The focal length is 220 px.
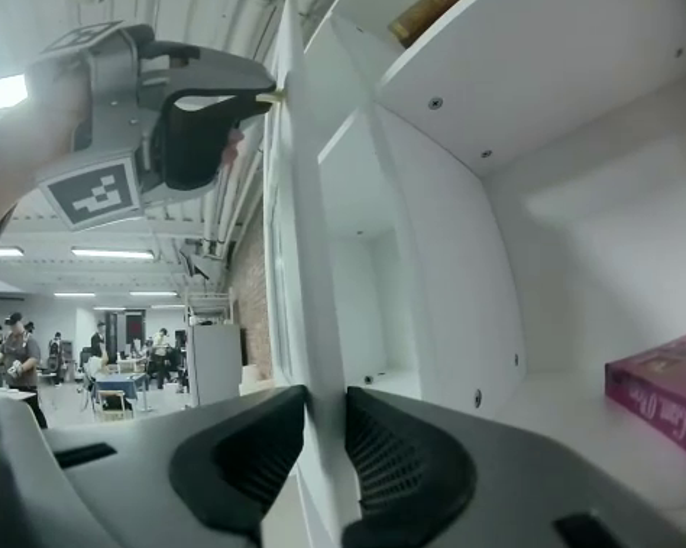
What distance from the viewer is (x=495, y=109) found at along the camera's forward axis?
181 millimetres

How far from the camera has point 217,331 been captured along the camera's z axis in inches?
80.47

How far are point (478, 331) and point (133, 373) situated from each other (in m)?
5.00

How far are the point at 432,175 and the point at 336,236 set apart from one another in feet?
0.97

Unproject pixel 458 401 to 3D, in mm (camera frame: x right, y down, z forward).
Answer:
(82, 88, 131)

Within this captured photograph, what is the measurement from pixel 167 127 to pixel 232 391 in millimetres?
2487

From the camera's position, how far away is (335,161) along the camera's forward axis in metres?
0.26

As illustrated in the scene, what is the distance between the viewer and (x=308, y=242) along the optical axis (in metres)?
0.11

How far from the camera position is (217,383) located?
1.88 meters

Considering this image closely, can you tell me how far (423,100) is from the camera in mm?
179

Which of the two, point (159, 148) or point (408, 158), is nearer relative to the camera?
point (159, 148)

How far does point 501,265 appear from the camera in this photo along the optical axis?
25.0 centimetres

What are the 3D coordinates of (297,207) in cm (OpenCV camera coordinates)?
(-2.4, -3.6, 11.3)

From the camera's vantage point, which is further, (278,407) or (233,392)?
(233,392)

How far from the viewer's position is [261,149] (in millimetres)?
1267

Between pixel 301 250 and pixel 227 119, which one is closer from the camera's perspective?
pixel 301 250

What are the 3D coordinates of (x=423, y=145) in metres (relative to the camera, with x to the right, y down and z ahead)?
(0.084, -0.133, 0.204)

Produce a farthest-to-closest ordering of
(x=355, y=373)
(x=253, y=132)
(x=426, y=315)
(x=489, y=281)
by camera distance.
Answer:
1. (x=253, y=132)
2. (x=355, y=373)
3. (x=489, y=281)
4. (x=426, y=315)

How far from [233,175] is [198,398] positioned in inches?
81.91

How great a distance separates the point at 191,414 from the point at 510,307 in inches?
12.42

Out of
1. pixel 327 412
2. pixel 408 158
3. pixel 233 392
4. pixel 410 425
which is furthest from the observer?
pixel 233 392

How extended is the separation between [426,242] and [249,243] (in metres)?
2.19

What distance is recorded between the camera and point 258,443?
0.204ft
